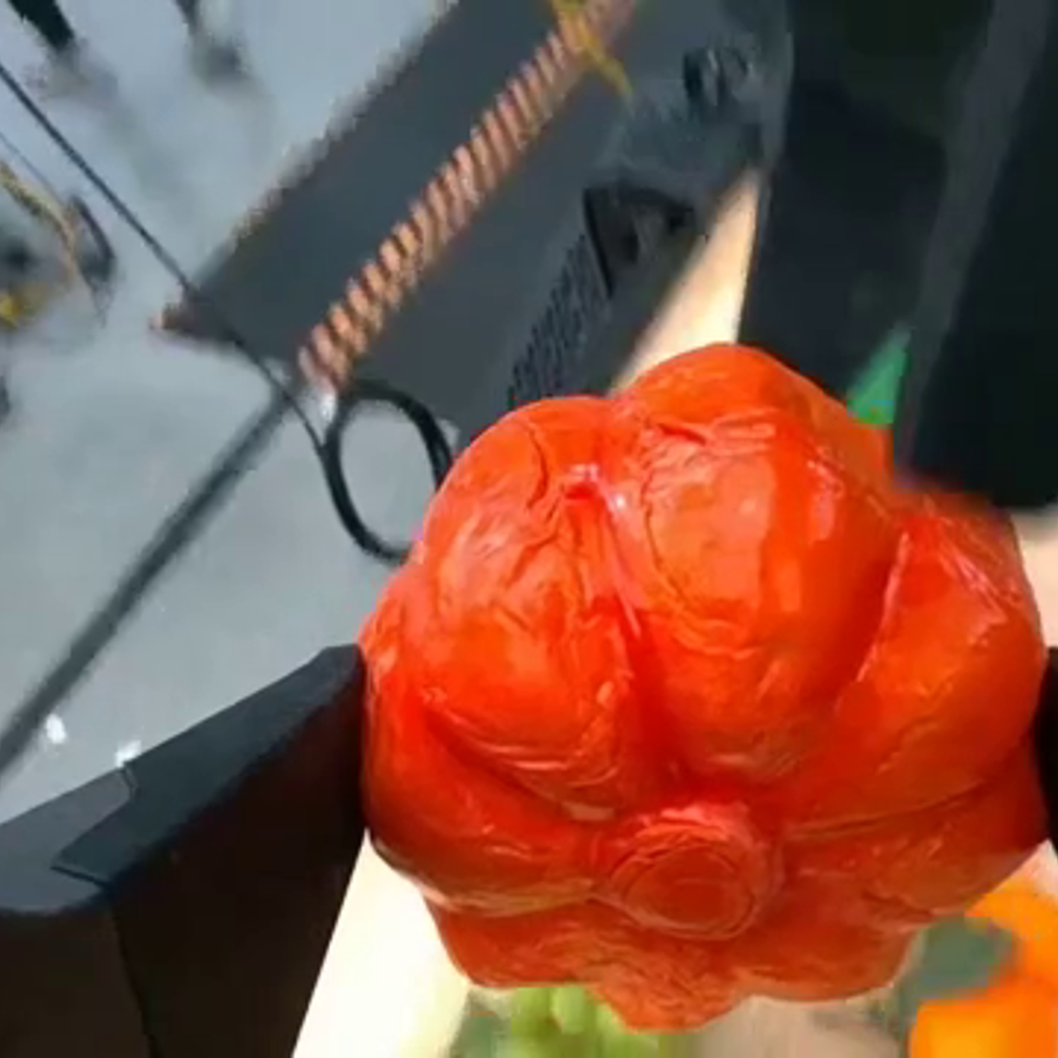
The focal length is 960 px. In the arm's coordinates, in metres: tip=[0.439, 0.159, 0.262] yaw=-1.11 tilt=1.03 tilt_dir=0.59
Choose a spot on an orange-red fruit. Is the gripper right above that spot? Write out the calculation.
Orange-red fruit: pixel (706, 642)
Going straight down, the gripper lands at: (707, 703)
Offset right in the picture ≈ 0.003 m
Offset up in the picture ≈ -0.012 m, ignoring height (the point only appears above the landing spot because of the viewpoint)
Picture right, in the arm's axes = (cos(yaw), sin(yaw)) = (cos(-1.11), sin(-1.11)) = (0.445, -0.896)
Picture up, in the arm's axes = (-sin(yaw), cos(yaw)) = (0.896, 0.445)
Move = offset right × picture right + offset up × picture up = 0.003 × (0.445, -0.896) + (-0.012) × (0.896, 0.445) = (-0.009, -0.008) m
Target = tip + move = (0.439, 0.159) + (-0.009, -0.008) = (0.430, 0.151) m
Length of the move = √((-0.009)² + (-0.008)²) = 0.012 m
Lined up (within 0.02 m)? 0.012 < 0.02, so yes
